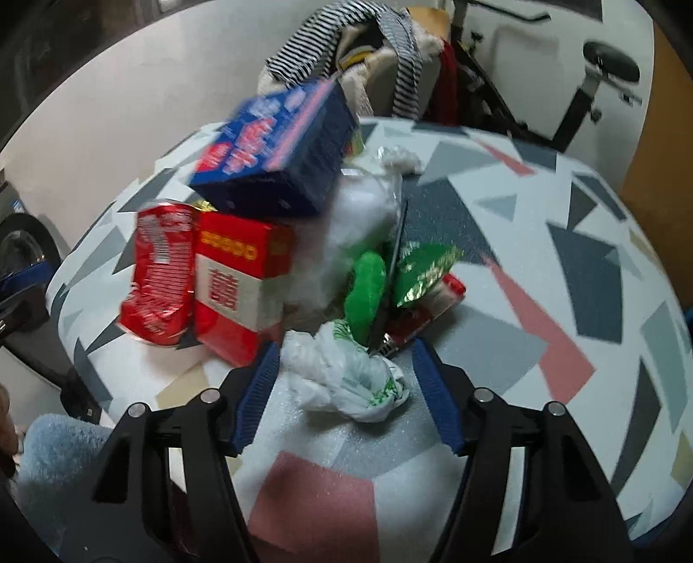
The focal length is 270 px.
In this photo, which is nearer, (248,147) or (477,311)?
(248,147)

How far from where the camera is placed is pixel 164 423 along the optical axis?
6.2 centimetres

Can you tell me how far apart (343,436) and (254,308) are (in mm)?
87

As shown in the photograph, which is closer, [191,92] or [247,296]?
[247,296]

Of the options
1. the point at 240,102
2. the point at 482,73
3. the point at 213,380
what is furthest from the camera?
the point at 240,102

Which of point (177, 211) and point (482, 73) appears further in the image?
point (482, 73)

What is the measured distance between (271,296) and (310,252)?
0.032 metres

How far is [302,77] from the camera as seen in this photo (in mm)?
681

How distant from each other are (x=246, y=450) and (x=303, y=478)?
3.9 centimetres

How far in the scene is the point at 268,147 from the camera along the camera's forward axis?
11.9cm

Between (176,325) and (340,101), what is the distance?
0.173m

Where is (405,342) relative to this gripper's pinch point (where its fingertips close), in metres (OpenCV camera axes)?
(0.035, 0.003, 0.030)

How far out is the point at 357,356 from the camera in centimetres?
11.9

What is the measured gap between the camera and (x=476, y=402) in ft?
0.226

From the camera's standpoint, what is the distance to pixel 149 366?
0.539ft

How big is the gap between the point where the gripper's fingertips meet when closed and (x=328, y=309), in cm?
4.5

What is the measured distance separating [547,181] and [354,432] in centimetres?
39.2

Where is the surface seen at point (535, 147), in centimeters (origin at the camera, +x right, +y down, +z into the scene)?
(35.8, -24.8, 36.6)

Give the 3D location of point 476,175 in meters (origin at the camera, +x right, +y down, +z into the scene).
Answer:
(0.164, -0.130, 0.291)

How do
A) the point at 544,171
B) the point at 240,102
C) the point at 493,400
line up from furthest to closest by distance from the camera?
the point at 240,102, the point at 544,171, the point at 493,400

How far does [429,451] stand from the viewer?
4.72 inches

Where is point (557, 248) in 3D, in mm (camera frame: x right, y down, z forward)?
(209, -29, 202)

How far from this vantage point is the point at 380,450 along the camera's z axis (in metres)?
0.124

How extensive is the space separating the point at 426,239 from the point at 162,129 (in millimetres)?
1159

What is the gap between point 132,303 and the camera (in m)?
0.142

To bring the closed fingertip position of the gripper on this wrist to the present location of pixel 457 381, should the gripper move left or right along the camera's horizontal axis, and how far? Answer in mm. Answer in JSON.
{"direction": "right", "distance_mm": 38}

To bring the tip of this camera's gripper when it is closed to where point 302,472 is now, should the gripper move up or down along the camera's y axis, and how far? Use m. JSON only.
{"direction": "down", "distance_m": 0.072}
